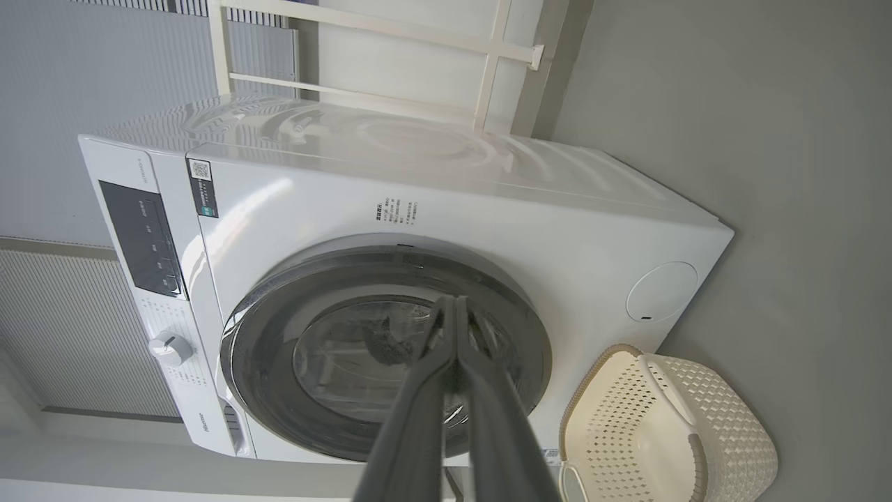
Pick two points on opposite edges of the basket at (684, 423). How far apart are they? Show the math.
True span ≈ 27.8 cm
Edge pixels: (562, 421), (761, 425)
Apparent span = √((761 − 562)² + (425 − 421)²) = 199 px
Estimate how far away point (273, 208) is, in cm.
37.6
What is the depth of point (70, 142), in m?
1.07
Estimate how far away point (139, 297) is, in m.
0.44
